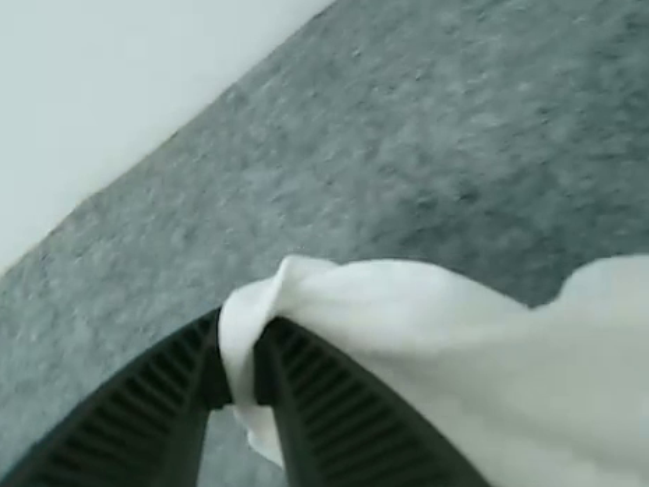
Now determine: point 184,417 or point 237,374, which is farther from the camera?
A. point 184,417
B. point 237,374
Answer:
B
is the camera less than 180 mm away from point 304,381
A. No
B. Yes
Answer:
B
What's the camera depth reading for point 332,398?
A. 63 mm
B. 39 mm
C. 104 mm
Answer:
C
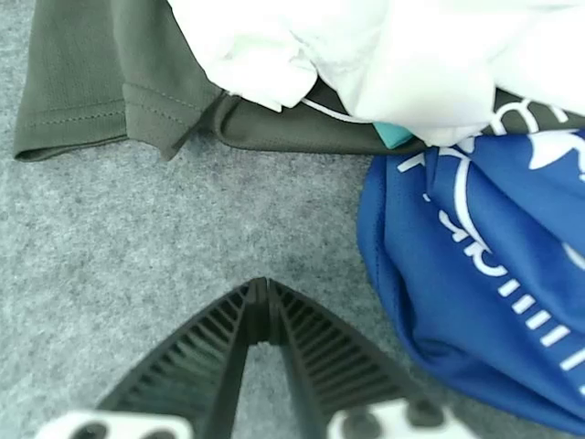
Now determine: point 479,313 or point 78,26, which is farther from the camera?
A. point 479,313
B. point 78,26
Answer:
B
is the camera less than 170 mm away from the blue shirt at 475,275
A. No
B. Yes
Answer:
B
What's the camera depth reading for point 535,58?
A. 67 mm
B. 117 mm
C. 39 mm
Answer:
B
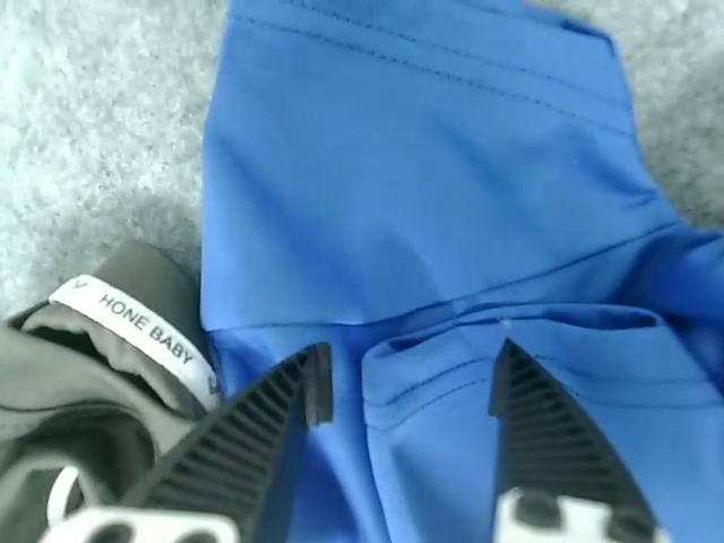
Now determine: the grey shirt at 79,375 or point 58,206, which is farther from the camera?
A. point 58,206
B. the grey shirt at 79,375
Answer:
A
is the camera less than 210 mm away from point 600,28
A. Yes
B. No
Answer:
A
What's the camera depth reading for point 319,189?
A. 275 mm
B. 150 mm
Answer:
B
